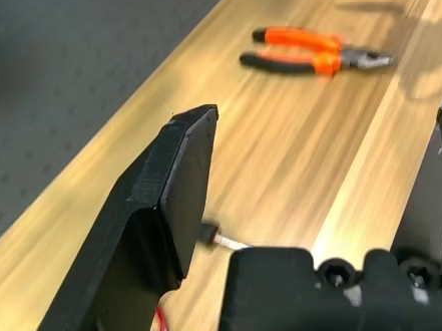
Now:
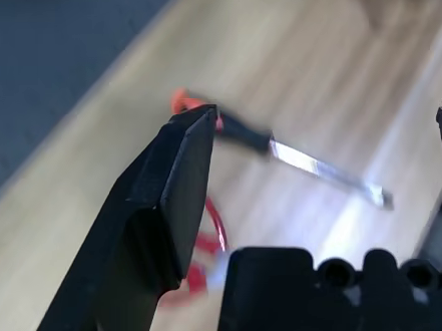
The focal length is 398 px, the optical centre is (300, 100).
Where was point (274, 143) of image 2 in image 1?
[220, 233]
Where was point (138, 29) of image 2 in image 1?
[93, 127]
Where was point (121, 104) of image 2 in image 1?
[73, 202]
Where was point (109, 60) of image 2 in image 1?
[63, 159]
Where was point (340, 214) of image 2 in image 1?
hidden
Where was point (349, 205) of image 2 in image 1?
hidden
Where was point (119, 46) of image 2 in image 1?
[74, 145]
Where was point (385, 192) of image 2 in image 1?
hidden
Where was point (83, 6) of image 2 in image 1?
[38, 111]
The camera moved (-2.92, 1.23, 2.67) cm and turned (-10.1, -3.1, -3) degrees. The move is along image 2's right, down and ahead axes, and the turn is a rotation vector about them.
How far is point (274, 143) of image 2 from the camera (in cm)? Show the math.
Match in image 1: (220, 233)
Lens distortion: small
Corrected for the turn = (220, 233) rotated by (10.1, 3.1, 3) degrees = (240, 154)
Shift in x = 240 - 274 = -34 px
Pixels from centre = 240 - 300 = -60 px
Depth = (focal length * move right - pixels from centre * move ahead) / shift = (398 * (-2.92) - (-60) * 2.67) / (-34) = (-1162.16 - (-160.2)) / (-34) = -1001.96 / (-34) = 29.5 cm
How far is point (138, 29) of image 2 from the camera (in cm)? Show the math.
Match in image 1: (93, 127)
Lens distortion: small
Corrected for the turn = (93, 127) rotated by (10.1, 3.1, 3) degrees = (119, 47)
Shift in x = 119 - 138 = -19 px
Pixels from centre = 119 - 300 = -181 px
Depth = (focal length * move right - pixels from centre * move ahead) / shift = (398 * (-2.92) - (-181) * 2.67) / (-19) = (-1162.16 - (-483.27)) / (-19) = -678.89 / (-19) = 35.7 cm
